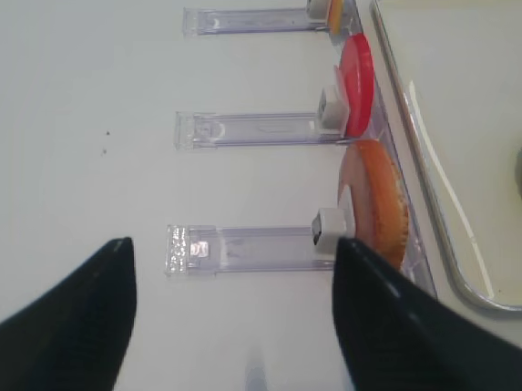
Should the end effector go left or right so it's aligned with the smooth red tomato slice @ [359, 86]? Reply in plain English.
=> Right, as far as I can tell.
Relative to where the hand is now, is the flat orange-brown bun disc @ [381, 200] left or right? Reply in plain English.
=> Right for the flat orange-brown bun disc @ [381, 200].
After a 0.1m push forward along its pointing axis, is the end effector still shy of the smooth red tomato slice @ [359, 86]?
=> Yep.
How far does the hand have to reach forward to get level with the flat orange-brown bun disc @ [381, 200], in metres? Reply in plain English.
=> Looks like 0.112m.
